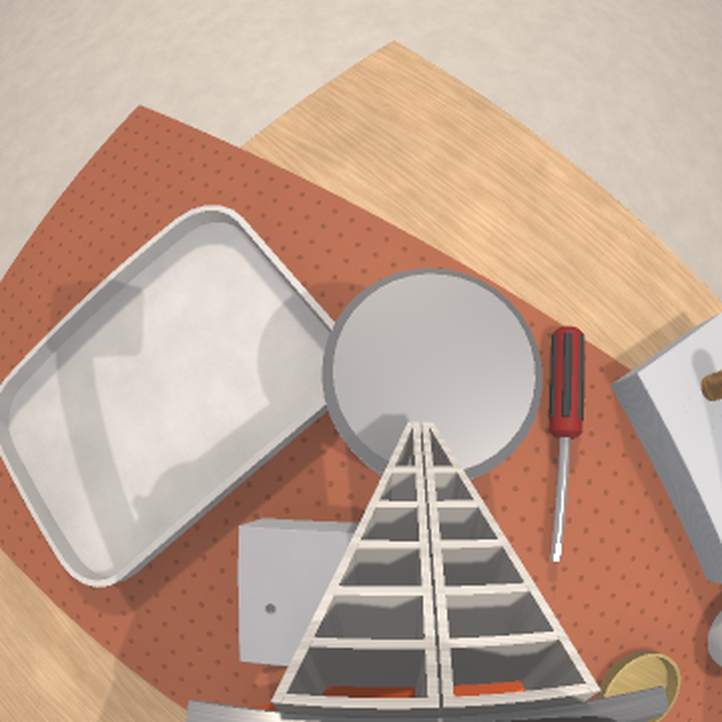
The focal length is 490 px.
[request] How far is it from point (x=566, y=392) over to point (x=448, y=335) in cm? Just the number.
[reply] 11.9
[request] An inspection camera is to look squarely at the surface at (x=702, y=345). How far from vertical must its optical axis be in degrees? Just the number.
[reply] 1
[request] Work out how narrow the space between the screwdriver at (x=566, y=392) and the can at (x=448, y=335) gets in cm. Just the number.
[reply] 3.6
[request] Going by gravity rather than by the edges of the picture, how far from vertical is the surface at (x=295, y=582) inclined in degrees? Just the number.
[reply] 90
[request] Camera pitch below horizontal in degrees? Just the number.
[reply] 76
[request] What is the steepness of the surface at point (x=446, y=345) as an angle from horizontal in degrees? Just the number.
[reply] 0
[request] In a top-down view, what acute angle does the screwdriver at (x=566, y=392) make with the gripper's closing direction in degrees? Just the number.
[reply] 85
